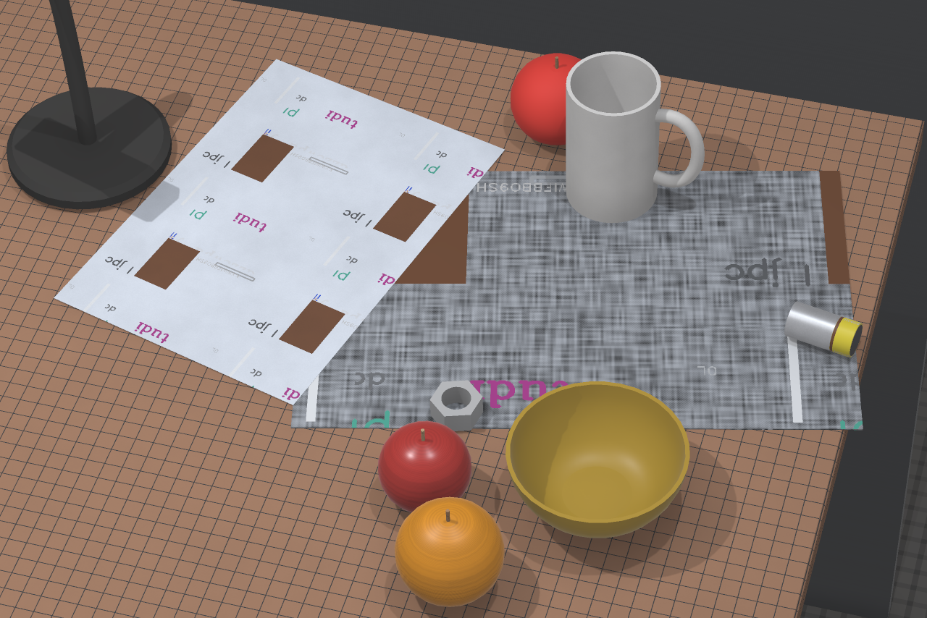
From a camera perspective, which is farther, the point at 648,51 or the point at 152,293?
the point at 648,51

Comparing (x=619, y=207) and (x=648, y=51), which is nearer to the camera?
(x=619, y=207)

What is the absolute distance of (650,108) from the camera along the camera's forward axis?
2.064 metres

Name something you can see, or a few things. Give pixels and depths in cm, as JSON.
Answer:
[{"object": "battery", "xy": [823, 329], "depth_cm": 202.5}, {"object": "bowl", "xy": [597, 458], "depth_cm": 197.5}]

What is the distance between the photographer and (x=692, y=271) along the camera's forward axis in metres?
2.098

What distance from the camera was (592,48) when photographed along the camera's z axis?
253.8 cm

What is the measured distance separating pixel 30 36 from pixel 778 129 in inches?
23.77

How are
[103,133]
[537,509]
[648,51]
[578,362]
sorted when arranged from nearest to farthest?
[537,509] < [578,362] < [103,133] < [648,51]

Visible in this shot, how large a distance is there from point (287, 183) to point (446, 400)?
256 mm

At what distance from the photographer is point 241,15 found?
2.304 m

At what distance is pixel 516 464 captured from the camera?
193.8cm

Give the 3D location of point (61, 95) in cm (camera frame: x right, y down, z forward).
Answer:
(-31.2, -16.6, 221.9)

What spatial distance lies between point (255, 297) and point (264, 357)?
6.1cm

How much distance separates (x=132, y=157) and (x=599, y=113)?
0.368 m

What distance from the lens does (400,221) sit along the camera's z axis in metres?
2.141

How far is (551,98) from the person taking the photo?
7.039ft

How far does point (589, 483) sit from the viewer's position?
77.21 inches

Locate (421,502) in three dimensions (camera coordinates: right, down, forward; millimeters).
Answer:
(-28, 130, 1919)
